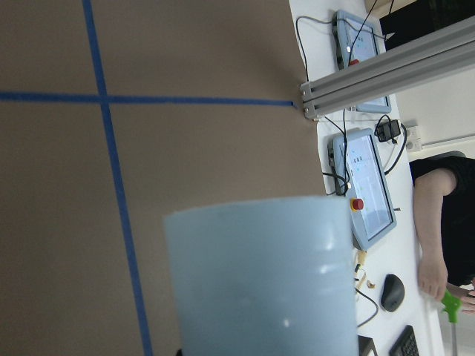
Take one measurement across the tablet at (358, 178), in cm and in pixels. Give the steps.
Physical size ≈ 29.8 cm
Edges: (347, 132), (375, 241)
Size in pixels = √((375 - 347)² + (241 - 132)²) = 113 px
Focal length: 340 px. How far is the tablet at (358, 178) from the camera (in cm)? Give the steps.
Depth = focal length · physical size / size in pixels = 340 · 29.8 / 113 = 89.7 cm
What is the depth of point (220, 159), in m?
0.490
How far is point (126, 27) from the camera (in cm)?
42.0
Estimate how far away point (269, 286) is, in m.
0.096
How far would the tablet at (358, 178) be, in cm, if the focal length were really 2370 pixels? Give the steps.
Depth = focal length · physical size / size in pixels = 2370 · 29.8 / 113 = 625.0 cm
